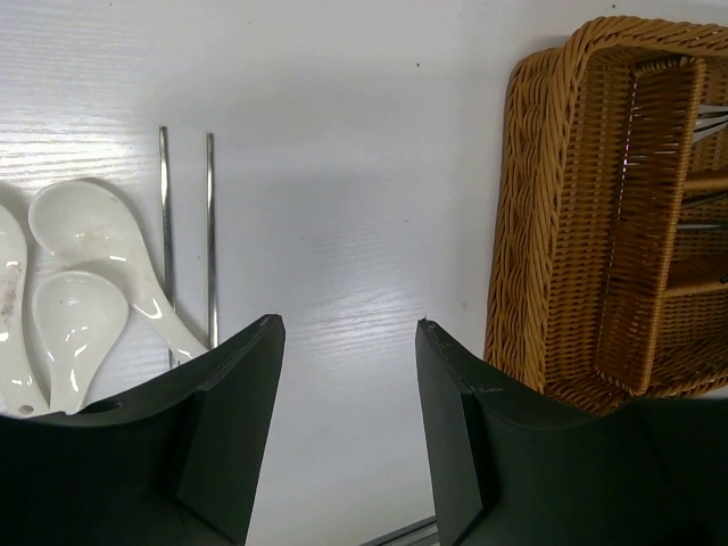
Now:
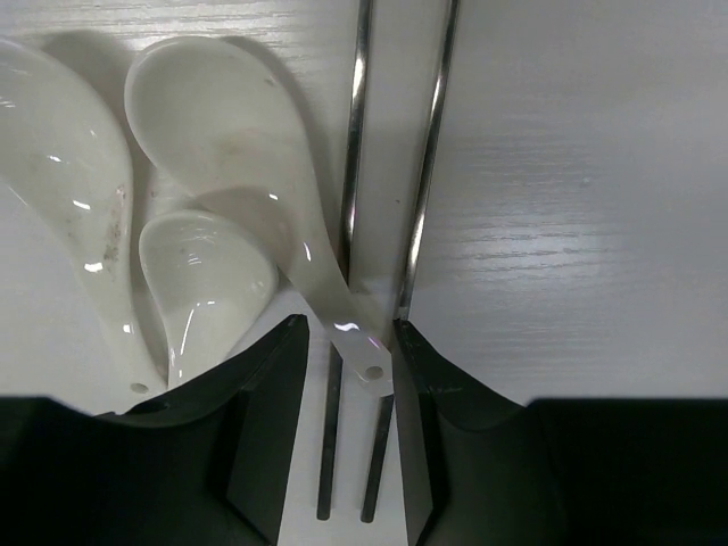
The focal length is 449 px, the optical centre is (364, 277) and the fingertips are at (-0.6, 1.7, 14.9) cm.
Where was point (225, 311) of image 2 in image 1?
[94, 335]
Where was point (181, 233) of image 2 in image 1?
[64, 285]
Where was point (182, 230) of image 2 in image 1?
[65, 283]
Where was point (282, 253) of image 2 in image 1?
[130, 294]
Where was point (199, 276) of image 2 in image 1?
[76, 313]
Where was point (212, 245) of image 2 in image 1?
[85, 290]
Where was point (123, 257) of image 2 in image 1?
[17, 311]
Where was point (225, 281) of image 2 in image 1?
[94, 314]
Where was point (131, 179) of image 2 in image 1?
[26, 259]
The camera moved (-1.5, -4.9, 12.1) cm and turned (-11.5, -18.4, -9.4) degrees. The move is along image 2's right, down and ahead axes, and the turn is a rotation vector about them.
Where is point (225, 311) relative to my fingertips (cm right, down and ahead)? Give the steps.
Match in image 1: (94, 335)
Lens distortion: small
Without the rotation = (94, 335) rotated by (11.5, 18.4, 9.4) degrees = (265, 214)
Parallax in y = 214 - 311 = -97 px
Pixels from centre = 214 - 277 = -63 px
Depth = (focal length * move down - pixels from centre * move ahead) / parallax = (449 * (-4.9) - (-63) * 12.1) / (-97) = (-2200.1 - (-762.3)) / (-97) = -1437.8 / (-97) = 14.8 cm
Right of the camera = (x - centre x) * depth / focal length = (225 - 364) * 14.8 / 449 = -4.6 cm
Down from the camera = (y - centre y) * depth / focal length = (311 - 277) * 14.8 / 449 = 1.1 cm
Offset = (right, down, depth) - fingertips = (-4.6, 1.1, 14.8) - (-0.6, 1.7, 14.9) = (-4.0, -0.6, -0.1) cm
If I closed now, would that point be between the fingertips? maybe
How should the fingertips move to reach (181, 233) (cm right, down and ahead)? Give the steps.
Match in image 1: (64, 285)
Lens distortion: small
Without the rotation = (64, 285) rotated by (11.5, 18.4, 9.4) degrees = (245, 166)
Parallax in y = 166 - 233 = -67 px
Pixels from centre = 166 - 277 = -111 px
Depth = (focal length * move down - pixels from centre * move ahead) / parallax = (449 * (-4.9) - (-111) * 12.1) / (-67) = (-2200.1 - (-1343.1)) / (-67) = -857 / (-67) = 12.8 cm
Right of the camera = (x - centre x) * depth / focal length = (181 - 364) * 12.8 / 449 = -5.2 cm
Down from the camera = (y - centre y) * depth / focal length = (233 - 277) * 12.8 / 449 = -1.3 cm
Offset = (right, down, depth) - fingertips = (-5.2, -1.3, 12.8) - (-0.6, 1.7, 14.9) = (-4.6, -3.0, -2.1) cm
If I closed now, would that point be between the fingertips? no
